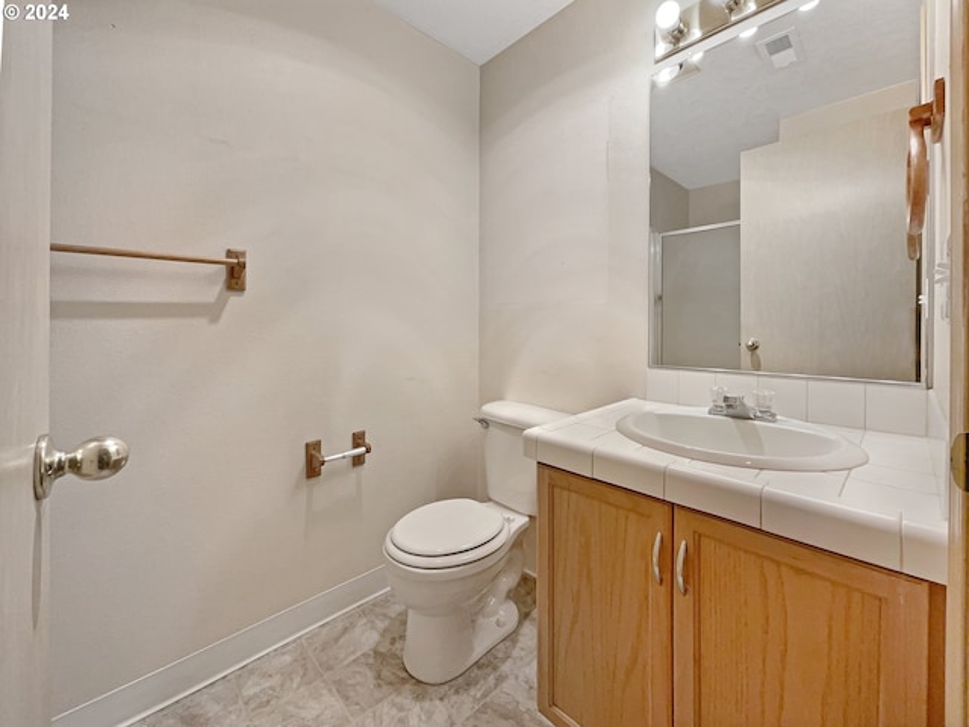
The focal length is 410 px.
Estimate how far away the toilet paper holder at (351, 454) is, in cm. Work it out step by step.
Opposite edges: (304, 461), (371, 445)
Real span ≈ 25.1 cm
Span in the image = √((371 − 304)² + (461 − 445)²) = 69 px
Distance = focal length × real span / span in the image = 410 × 25.1 / 69 = 149.1 cm
